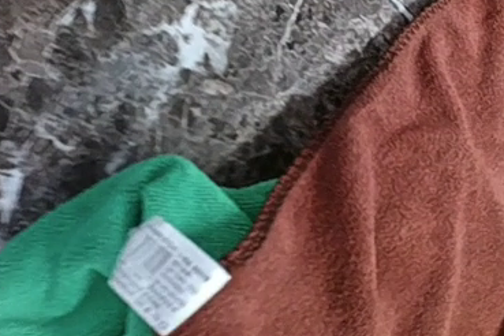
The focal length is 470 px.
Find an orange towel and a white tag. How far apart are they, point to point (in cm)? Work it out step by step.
Orange towel: pixel (433, 272), depth: about 17.0 cm
White tag: pixel (165, 277), depth: about 12.6 cm
Difference across the image: about 10.8 cm
Depth difference = 17.0 - 12.6 = 4.4 cm
Straight-line distance = sqrt(difference across the image^2 + depth difference^2) = sqrt(10.8^2 + 4.4^2) = 11.7 cm
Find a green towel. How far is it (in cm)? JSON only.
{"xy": [36, 333], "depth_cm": 15.2}
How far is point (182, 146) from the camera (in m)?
0.176
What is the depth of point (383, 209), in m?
0.167
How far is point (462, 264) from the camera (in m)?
0.182
